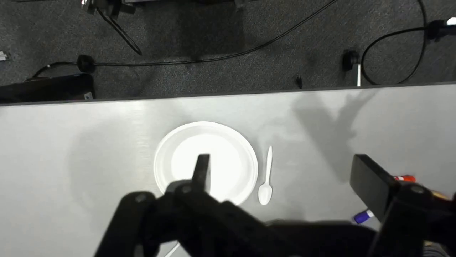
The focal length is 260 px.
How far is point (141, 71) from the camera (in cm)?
128.6
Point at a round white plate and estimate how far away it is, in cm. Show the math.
Pixel: (200, 137)
Edge pixels: (155, 152), (257, 168)
Size in the image = √((257 - 155)² + (168 - 152)²) = 103 px
Real size ≈ 22.0 cm
Depth = focal length · real size / size in the image = 260 · 22.0 / 103 = 55.5 cm
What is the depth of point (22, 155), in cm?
57.4
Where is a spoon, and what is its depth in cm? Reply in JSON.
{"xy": [265, 190], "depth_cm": 59.9}
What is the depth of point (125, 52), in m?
1.26
